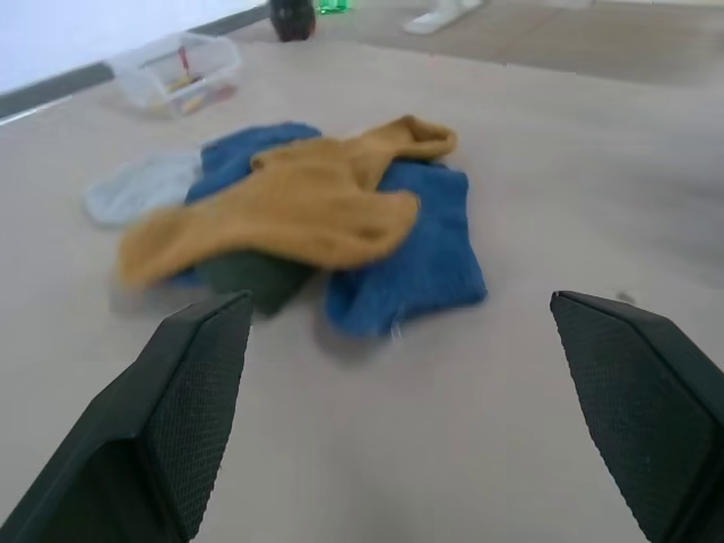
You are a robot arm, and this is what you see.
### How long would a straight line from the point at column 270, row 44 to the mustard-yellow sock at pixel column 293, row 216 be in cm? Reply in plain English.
It comes to 46.5 cm.

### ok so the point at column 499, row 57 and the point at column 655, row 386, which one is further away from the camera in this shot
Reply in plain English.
That would be the point at column 499, row 57.

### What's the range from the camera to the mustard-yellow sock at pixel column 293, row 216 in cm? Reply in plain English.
The mustard-yellow sock at pixel column 293, row 216 sits about 23.2 cm away.

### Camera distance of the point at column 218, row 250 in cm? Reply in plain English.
About 22.5 cm.

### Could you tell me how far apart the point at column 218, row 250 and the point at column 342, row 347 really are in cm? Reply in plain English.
I get 8.1 cm.

